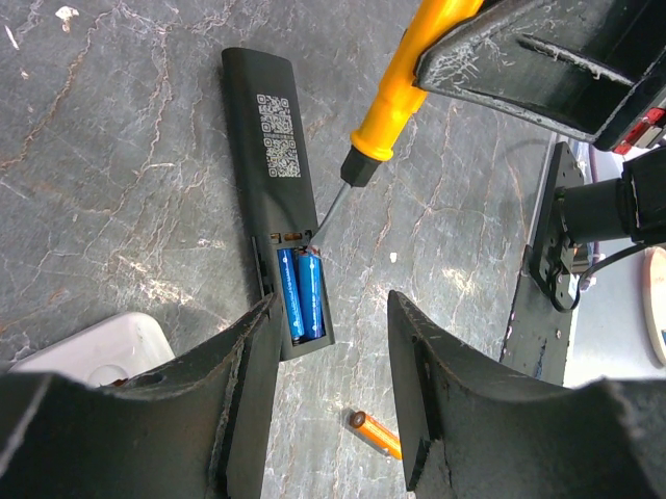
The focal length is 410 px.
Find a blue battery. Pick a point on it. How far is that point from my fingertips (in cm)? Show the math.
Where the fingertips would meet: pixel (333, 303), depth ≈ 14.9 cm
Blue battery: pixel (289, 290), depth ≈ 19.4 cm
Forward = object depth - fingertip depth = 19.4 - 14.9 = 4.5 cm
Right of the fingertips ≈ -2.1 cm
Down from the fingertips ≈ 0.0 cm
Straight-line distance = sqrt(forward^2 + right^2 + down^2) = sqrt(4.5^2 + (-2.1)^2 + 0.0^2) = 5.0 cm
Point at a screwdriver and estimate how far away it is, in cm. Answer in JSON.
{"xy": [399, 99], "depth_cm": 14.5}
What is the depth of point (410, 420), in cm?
10.4
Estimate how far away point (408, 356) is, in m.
0.106
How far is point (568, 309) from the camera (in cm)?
41.3
